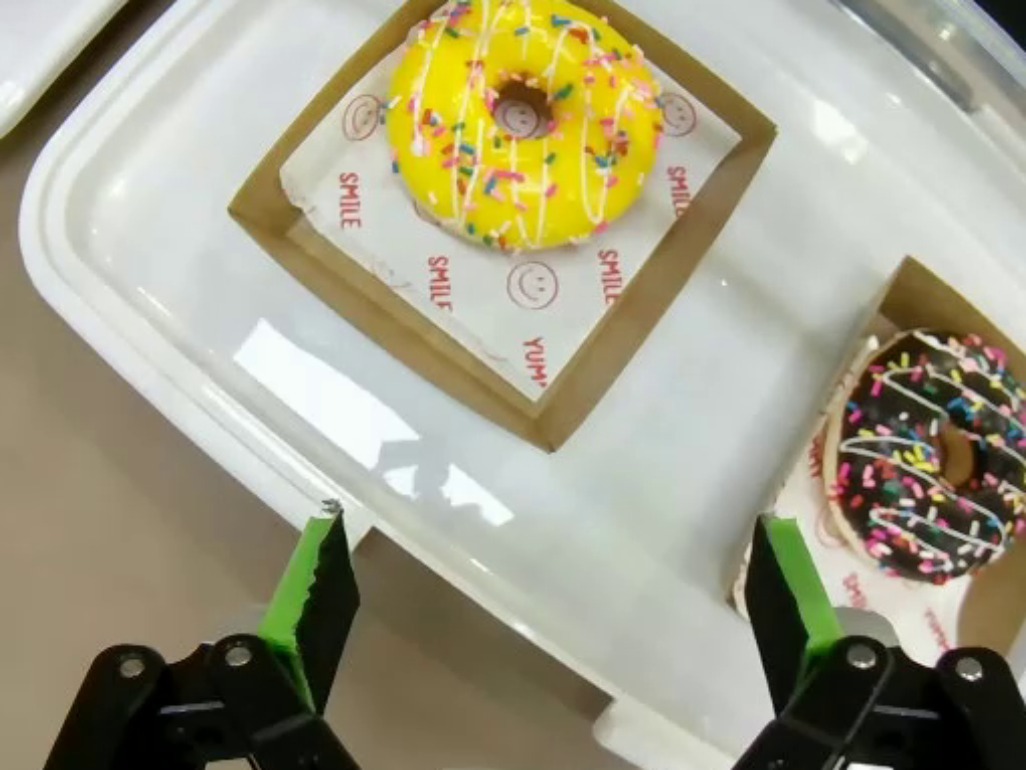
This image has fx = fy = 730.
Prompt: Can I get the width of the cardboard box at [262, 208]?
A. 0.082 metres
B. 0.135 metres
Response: B. 0.135 metres

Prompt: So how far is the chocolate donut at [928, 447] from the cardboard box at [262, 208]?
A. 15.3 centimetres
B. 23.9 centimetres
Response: B. 23.9 centimetres

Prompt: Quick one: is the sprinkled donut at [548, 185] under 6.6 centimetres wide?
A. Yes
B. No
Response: B. No

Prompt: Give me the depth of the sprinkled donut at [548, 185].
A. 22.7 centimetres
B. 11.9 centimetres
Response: A. 22.7 centimetres

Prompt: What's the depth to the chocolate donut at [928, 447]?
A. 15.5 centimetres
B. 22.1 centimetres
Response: B. 22.1 centimetres

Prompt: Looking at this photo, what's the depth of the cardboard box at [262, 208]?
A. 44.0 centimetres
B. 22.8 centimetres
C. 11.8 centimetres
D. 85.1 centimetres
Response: B. 22.8 centimetres

